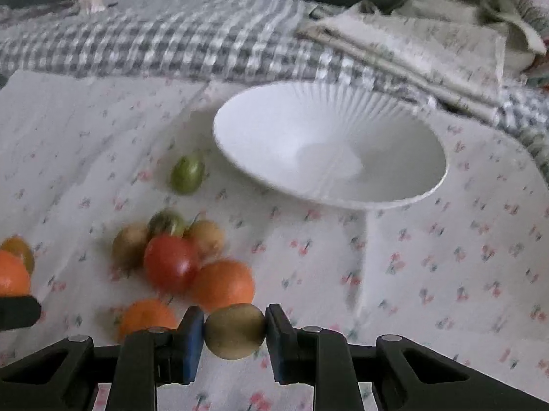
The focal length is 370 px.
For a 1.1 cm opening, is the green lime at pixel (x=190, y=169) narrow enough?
Nope.
